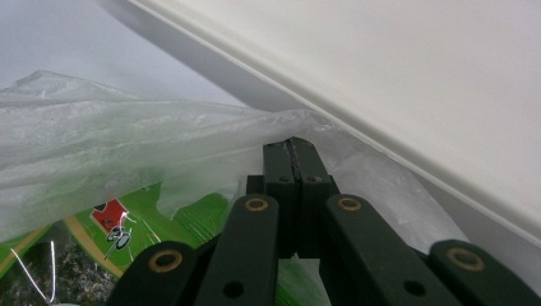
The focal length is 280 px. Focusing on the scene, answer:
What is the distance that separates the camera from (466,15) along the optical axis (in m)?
0.127

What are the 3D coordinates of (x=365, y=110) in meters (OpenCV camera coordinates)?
(0.040, -0.018, 0.117)

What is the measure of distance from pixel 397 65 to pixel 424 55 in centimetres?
1.3

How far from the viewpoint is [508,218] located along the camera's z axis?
9.5 centimetres

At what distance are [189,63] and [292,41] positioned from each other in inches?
2.05

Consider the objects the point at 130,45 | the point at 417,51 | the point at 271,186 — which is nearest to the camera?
the point at 271,186

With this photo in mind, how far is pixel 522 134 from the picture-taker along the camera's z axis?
10.5 centimetres

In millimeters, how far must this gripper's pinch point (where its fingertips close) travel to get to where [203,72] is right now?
65

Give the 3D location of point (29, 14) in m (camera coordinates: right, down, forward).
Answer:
(-0.144, -0.083, 0.166)

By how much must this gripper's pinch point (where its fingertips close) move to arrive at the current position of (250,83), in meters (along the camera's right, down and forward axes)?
(-0.018, -0.039, 0.016)

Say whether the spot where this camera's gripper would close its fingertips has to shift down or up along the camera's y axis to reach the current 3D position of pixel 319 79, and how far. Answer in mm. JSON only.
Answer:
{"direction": "up", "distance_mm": 40}

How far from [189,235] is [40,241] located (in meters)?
0.057

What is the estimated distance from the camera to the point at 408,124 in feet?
0.369

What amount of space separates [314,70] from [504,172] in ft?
0.276

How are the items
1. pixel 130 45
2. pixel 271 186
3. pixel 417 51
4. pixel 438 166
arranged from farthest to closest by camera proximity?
pixel 130 45
pixel 417 51
pixel 438 166
pixel 271 186

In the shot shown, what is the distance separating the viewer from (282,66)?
13.0 centimetres

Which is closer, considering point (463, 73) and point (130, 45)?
point (463, 73)

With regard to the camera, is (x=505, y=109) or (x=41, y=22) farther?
(x=41, y=22)

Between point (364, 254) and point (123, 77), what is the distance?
13.9 centimetres

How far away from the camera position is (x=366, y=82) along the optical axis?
12.2 cm

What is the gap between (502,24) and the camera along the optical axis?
0.122 m

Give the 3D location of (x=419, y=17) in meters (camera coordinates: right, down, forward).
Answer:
(0.070, -0.064, 0.130)

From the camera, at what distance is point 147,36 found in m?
0.147

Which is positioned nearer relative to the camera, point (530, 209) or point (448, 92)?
point (530, 209)

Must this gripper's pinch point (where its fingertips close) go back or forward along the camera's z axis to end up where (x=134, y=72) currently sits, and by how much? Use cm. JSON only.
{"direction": "forward", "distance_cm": 2.7}

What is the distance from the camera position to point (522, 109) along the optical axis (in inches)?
4.27

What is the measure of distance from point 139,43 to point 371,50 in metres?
0.117
